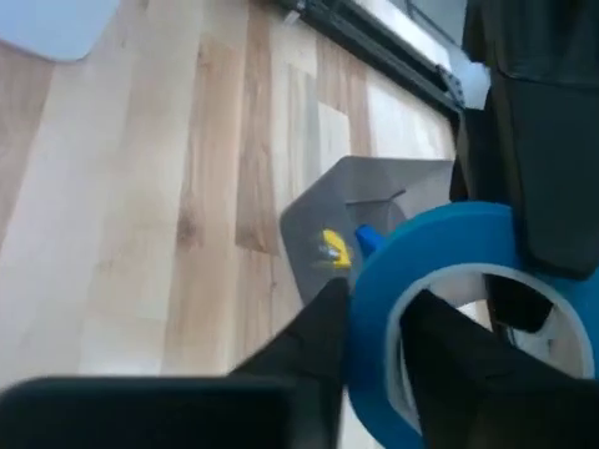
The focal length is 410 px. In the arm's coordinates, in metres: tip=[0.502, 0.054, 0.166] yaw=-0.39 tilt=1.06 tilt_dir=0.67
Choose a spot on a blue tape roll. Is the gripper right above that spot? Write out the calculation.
Blue tape roll: pixel (458, 235)
Where the gripper would land: (374, 295)
Error right in the image ~ -0.007 m, ignoring height (the point only appears right of the landing spot because of the viewpoint)
Error up in the image ~ 0.004 m
Image right, in the arm's axes = (cos(yaw), sin(yaw)) = (cos(-0.39), sin(-0.39)) = (0.925, -0.380)
Image up, in the arm's axes = (-sin(yaw), cos(yaw)) = (0.380, 0.925)
Move = error right * image right + error up * image up = -0.007 * (0.925, -0.380) + 0.004 * (0.380, 0.925) = (-0.005, 0.006) m
New position = tip + move = (0.502, 0.054) + (-0.005, 0.006) = (0.497, 0.060) m
Distance to move = sqrt((-0.005)**2 + 0.006**2) = 0.008 m
Lined up (within 0.02 m)? 0.008 < 0.02, so yes
